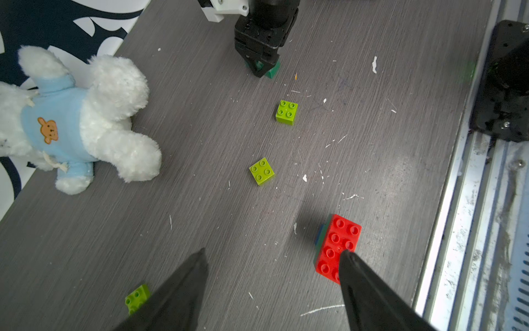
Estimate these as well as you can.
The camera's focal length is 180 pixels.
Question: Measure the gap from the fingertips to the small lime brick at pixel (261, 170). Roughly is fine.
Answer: around 8 in

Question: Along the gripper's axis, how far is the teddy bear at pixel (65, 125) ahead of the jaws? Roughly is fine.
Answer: around 9 in

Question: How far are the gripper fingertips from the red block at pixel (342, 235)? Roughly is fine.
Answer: around 6 in

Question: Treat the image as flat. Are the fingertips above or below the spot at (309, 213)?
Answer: below

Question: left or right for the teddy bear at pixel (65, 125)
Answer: left

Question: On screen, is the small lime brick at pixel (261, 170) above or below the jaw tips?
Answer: above

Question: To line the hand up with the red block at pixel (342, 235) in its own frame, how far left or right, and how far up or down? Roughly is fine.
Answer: 3 in right, 3 in down

